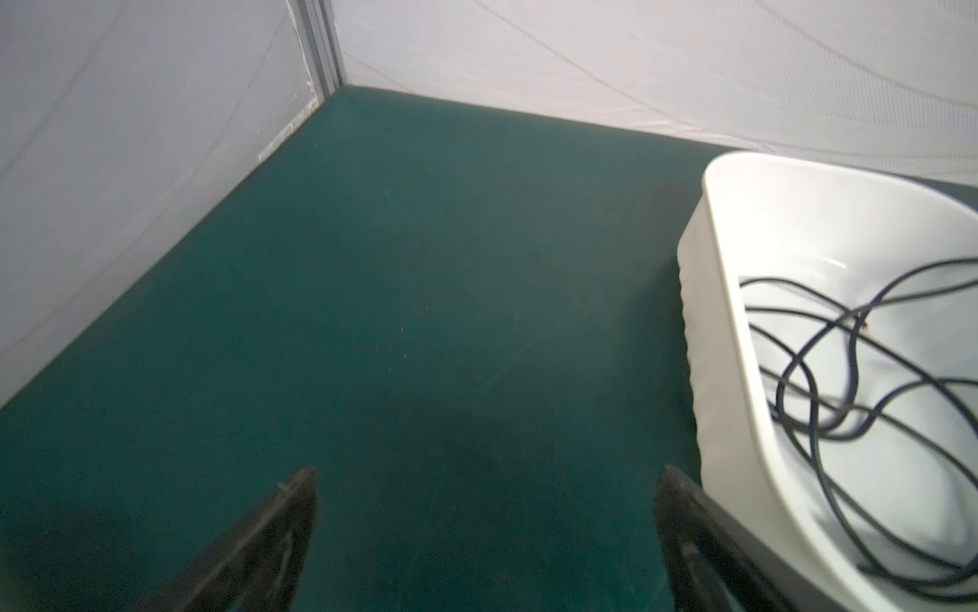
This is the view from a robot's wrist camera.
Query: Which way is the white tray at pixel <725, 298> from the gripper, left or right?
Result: Right
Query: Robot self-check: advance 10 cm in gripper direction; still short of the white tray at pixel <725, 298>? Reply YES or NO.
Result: NO
